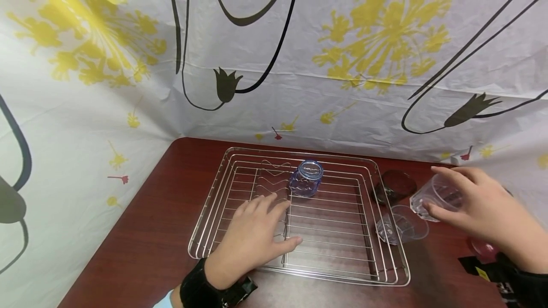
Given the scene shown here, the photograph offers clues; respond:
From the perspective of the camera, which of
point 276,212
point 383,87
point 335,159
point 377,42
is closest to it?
point 276,212

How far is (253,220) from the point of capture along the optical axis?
33.7 centimetres

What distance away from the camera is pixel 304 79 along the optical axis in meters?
0.478

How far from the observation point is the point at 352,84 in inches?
18.62

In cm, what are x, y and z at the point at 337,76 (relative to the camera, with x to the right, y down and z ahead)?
(14.9, -19.7, 46.1)

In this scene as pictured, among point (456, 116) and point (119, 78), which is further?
point (456, 116)

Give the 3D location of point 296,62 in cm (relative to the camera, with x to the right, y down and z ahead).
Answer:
(5.3, -22.6, 44.7)

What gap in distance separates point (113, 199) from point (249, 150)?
37.5 centimetres

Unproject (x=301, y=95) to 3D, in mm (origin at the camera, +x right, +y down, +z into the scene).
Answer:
(74, -166, 513)

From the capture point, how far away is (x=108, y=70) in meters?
0.409

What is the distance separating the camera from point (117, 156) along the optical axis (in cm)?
49.4

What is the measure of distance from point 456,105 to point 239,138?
0.594 m

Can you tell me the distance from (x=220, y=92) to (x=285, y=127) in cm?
21.6

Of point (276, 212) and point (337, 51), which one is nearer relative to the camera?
point (276, 212)

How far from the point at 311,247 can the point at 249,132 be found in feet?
1.341

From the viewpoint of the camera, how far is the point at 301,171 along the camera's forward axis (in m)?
0.497

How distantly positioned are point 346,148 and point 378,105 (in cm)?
19.0

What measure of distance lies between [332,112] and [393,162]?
12.13 inches

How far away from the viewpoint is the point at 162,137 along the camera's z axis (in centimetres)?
64.7

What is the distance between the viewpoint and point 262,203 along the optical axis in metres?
0.376

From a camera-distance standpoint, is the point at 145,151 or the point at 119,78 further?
the point at 145,151

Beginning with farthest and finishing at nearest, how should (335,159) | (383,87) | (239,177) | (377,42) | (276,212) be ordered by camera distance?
(239,177), (335,159), (383,87), (377,42), (276,212)

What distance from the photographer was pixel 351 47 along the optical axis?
1.343 ft
